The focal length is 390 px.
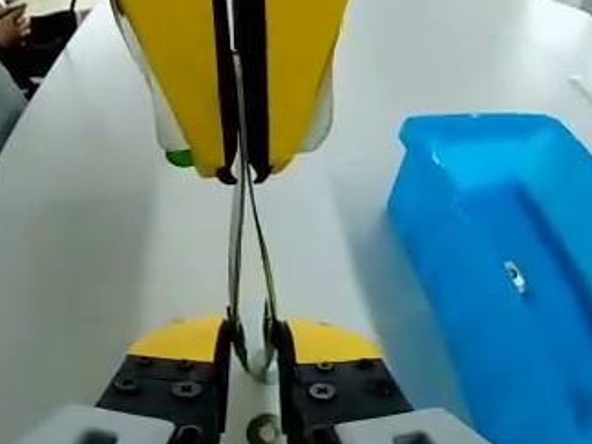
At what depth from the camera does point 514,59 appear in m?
0.38

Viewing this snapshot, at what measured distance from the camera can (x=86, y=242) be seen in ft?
0.55

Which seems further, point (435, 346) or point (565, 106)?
point (565, 106)

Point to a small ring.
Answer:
[262, 430]

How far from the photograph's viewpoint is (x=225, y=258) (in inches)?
6.89

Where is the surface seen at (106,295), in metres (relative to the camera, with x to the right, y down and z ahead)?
(-0.081, 0.035, 0.153)

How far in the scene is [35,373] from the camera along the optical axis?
0.12 metres

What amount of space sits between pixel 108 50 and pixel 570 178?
14.59 inches

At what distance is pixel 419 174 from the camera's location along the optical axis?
0.541ft

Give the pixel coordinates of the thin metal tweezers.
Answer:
(247,245)

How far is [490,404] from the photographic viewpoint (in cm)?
12.5

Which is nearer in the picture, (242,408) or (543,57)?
(242,408)

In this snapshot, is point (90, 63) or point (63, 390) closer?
point (63, 390)

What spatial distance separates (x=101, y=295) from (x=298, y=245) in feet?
0.31

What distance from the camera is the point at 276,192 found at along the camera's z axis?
20.6 centimetres

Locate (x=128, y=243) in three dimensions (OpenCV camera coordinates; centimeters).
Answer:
(-7.8, 1.3, 17.1)

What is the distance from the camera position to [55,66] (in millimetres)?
264

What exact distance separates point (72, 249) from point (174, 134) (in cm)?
13.7

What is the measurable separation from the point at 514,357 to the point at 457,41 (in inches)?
15.31
